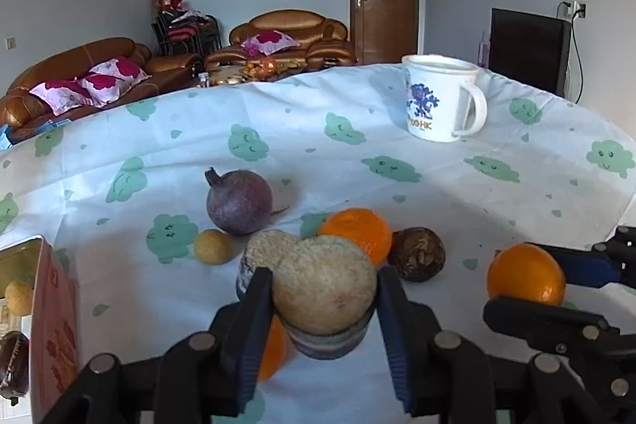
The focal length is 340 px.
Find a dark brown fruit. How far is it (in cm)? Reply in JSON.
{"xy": [416, 253], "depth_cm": 20.8}
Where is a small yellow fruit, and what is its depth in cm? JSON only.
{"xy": [212, 245], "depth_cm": 22.1}
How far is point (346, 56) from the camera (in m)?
3.258
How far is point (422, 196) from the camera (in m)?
0.296
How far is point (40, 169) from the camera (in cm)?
29.6
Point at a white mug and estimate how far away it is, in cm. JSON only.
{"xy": [440, 85], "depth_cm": 36.5}
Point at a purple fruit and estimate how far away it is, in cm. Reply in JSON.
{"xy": [240, 198], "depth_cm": 23.7}
